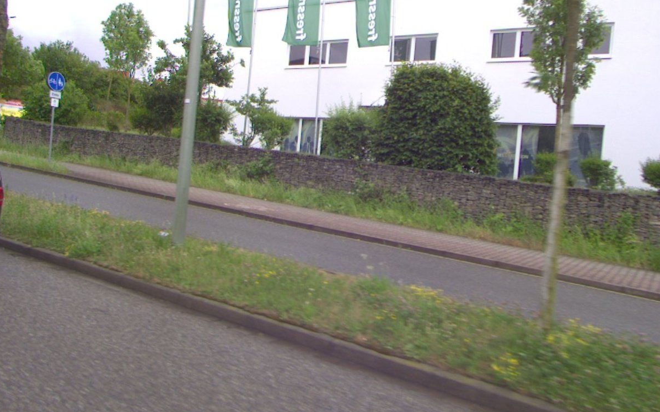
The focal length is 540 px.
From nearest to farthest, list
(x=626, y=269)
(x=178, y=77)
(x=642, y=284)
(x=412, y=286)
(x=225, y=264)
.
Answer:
(x=412, y=286)
(x=225, y=264)
(x=642, y=284)
(x=626, y=269)
(x=178, y=77)

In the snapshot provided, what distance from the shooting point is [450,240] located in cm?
1176

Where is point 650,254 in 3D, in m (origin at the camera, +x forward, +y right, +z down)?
(11.77, 7.02, 1.03)

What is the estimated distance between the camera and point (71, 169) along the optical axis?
18.9 metres

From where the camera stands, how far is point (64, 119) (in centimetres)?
2716

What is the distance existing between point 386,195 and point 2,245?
11.0 meters

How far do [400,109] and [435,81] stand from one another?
1289 mm

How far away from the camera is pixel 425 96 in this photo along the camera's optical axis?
51.3 feet

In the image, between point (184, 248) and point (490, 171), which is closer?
point (184, 248)

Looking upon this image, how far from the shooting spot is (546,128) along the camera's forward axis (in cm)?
2242

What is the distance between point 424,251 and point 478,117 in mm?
6412

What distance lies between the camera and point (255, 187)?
57.6 feet

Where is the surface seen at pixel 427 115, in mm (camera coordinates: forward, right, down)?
(15681, 2841, -2529)

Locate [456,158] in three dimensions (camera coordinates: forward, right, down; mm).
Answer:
(15435, 3624, -1322)

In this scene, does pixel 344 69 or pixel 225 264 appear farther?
pixel 344 69

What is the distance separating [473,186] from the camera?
14.1m

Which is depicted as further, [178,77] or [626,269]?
[178,77]

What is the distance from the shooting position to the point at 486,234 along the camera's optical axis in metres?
12.7

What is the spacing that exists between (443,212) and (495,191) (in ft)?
4.75

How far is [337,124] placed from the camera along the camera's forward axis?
57.7 feet

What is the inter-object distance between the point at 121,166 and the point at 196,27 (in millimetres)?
14980

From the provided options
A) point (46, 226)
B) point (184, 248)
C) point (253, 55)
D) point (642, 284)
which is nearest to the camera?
point (184, 248)

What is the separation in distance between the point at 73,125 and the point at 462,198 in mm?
21564
